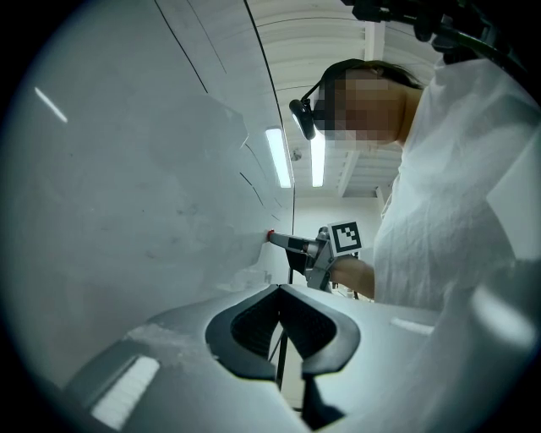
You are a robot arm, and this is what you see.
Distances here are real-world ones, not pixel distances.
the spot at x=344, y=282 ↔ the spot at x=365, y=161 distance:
2.52m
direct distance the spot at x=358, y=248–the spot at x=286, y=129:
1.88m
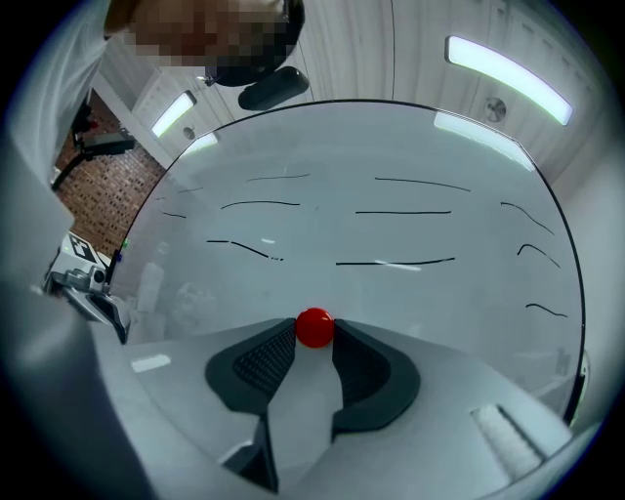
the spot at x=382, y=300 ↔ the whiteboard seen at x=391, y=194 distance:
0.16m
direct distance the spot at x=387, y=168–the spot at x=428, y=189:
0.09m
